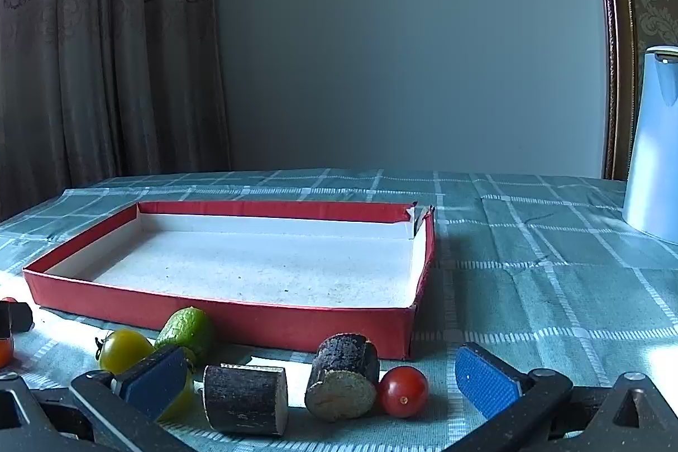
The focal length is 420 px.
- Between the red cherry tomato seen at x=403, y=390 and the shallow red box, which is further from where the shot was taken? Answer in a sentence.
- Of the shallow red box and the red cherry tomato seen at x=403, y=390, the more distant from the viewpoint is the shallow red box.
